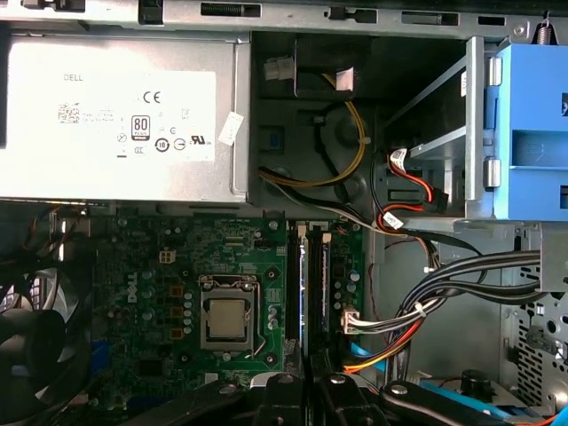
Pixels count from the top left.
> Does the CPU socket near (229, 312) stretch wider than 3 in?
Nope
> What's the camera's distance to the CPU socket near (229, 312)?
Looks like 0.304 m.
